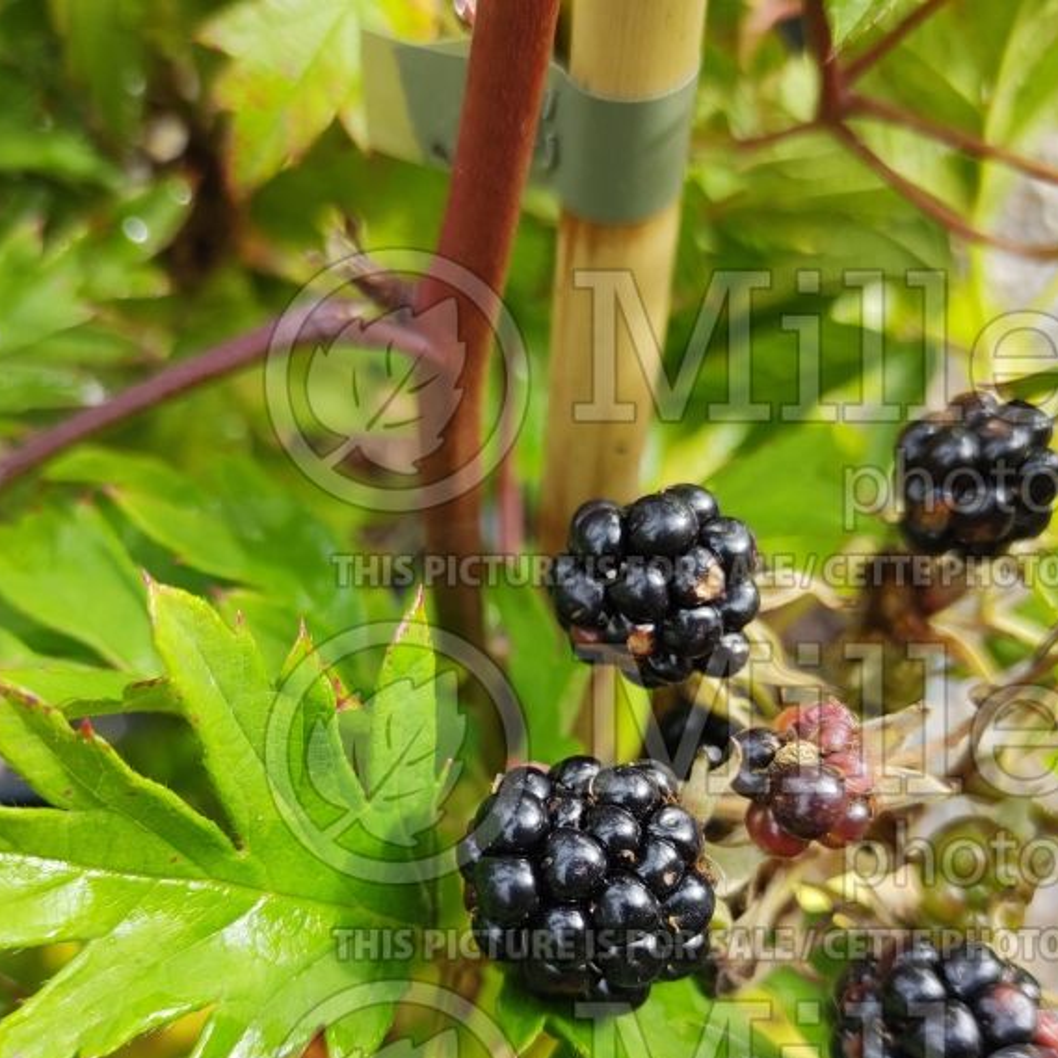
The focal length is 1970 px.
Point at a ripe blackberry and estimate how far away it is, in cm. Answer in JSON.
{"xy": [588, 880], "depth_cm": 15.4}
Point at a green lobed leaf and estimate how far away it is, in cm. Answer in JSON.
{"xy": [112, 863], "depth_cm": 15.9}
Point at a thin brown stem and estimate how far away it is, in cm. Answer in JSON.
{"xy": [80, 432], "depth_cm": 20.7}
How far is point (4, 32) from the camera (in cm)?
23.4
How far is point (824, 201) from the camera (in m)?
0.23
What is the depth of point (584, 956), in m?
0.16
